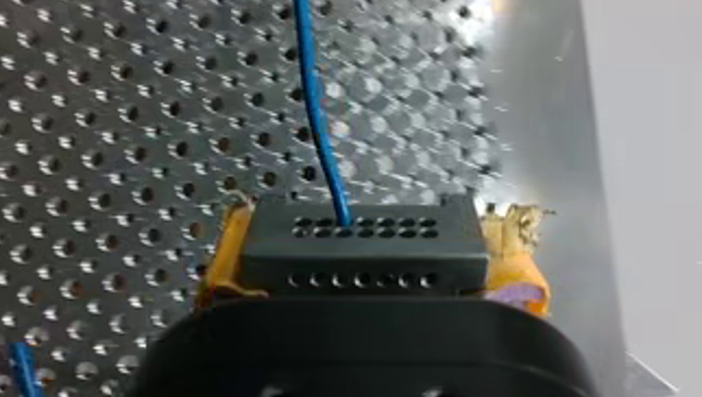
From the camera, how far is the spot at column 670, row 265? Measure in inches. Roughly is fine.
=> About 14 inches
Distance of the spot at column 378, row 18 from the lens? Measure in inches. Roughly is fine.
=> About 13 inches
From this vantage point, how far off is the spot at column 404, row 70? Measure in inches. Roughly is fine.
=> About 13 inches
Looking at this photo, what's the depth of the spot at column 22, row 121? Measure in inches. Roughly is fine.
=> About 12 inches
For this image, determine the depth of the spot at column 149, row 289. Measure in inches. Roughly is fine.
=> About 13 inches
